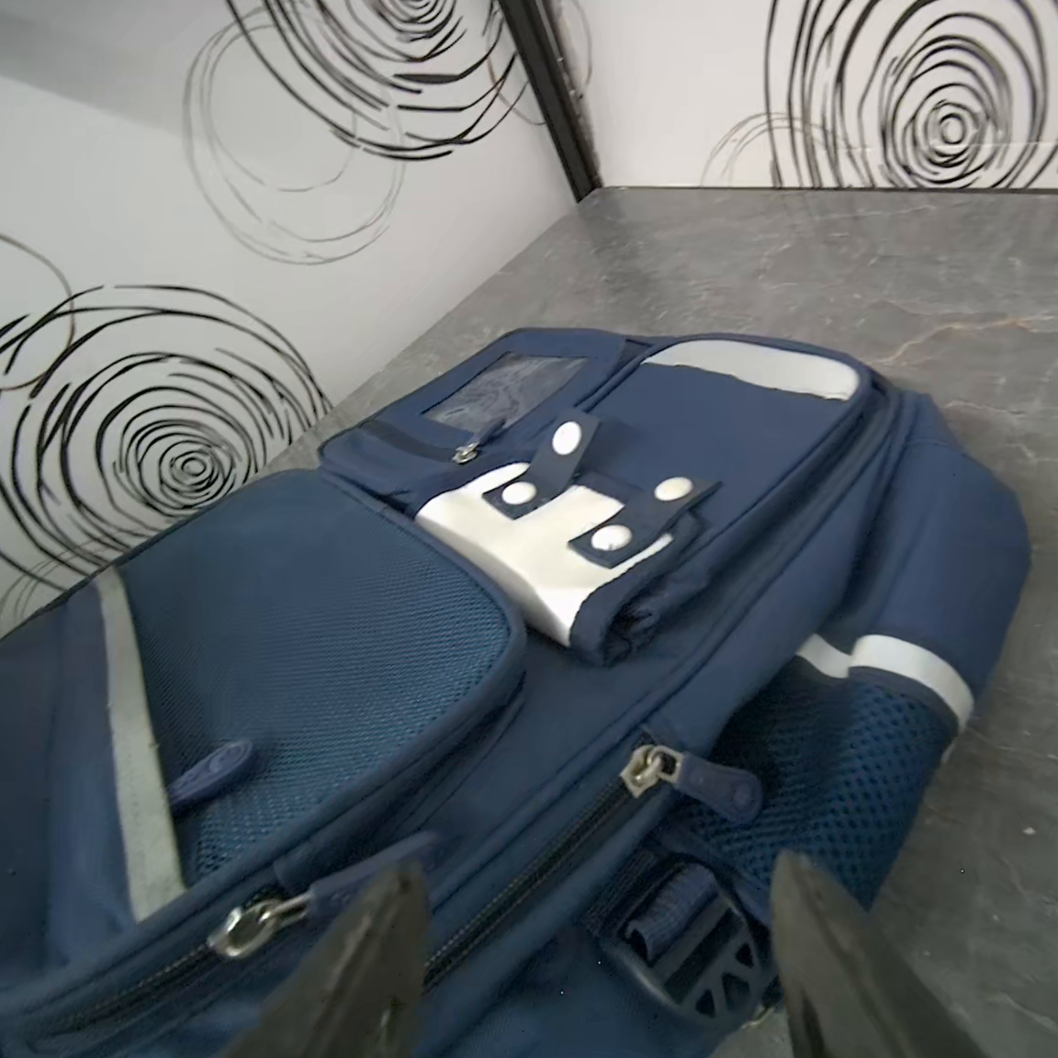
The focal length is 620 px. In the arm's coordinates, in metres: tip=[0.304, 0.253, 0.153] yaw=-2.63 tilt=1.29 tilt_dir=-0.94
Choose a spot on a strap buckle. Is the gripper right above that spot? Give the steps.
Strap buckle: at (687, 951)
Going straight down, the gripper lands at: (718, 999)
Gap right in the picture: about -0.004 m
Gap up in the picture: about 0.009 m
Picture right, in the arm's axes = (cos(yaw), sin(yaw)) = (cos(-2.63), sin(-2.63)) = (-0.872, -0.490)
Picture up, in the arm's axes = (-sin(yaw), cos(yaw)) = (0.490, -0.872)
Move = gap right * picture right + gap up * picture up = -0.004 * (-0.872, -0.490) + 0.009 * (0.490, -0.872) = (0.008, -0.006) m
Goal = tip + move = (0.304, 0.253) + (0.008, -0.006) = (0.312, 0.247) m
Length of the move = sqrt(0.008^2 + (-0.006)^2) = 0.010 m
Lined up (within 0.02 m)? 0.010 < 0.02, so yes
